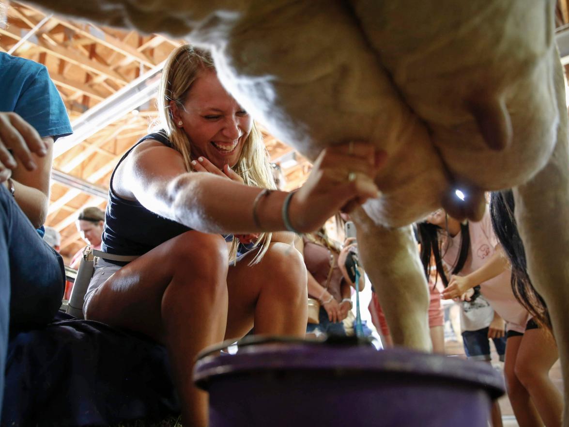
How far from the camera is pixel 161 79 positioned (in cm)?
132

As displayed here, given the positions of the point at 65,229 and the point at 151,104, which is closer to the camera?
the point at 151,104

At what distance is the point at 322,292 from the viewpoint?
2420 mm

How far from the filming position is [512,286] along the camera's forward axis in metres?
1.59

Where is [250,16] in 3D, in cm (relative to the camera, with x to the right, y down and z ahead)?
(-3, -19, 54)

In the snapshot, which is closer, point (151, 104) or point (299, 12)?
point (299, 12)

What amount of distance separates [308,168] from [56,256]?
717 cm

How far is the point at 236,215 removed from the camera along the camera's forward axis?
0.65 metres

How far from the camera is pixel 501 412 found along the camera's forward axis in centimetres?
350

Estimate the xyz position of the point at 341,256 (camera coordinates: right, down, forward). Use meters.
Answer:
(0.25, 0.19, 2.41)

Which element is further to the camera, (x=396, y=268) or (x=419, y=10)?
(x=396, y=268)

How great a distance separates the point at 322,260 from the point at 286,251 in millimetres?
1284

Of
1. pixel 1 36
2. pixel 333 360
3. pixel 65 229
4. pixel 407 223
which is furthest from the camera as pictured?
pixel 65 229

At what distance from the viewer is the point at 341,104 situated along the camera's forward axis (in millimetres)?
568

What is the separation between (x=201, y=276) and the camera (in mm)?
1059

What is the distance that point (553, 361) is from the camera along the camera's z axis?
6.71ft

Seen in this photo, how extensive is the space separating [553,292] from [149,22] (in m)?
0.73

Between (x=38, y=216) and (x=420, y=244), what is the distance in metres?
1.45

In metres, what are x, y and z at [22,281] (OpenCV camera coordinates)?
(-0.43, 0.11, 0.88)

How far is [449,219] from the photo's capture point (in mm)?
2370

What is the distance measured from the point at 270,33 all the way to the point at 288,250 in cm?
77

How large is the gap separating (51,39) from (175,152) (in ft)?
15.2

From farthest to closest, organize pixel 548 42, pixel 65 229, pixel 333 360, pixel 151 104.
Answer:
pixel 65 229
pixel 151 104
pixel 548 42
pixel 333 360
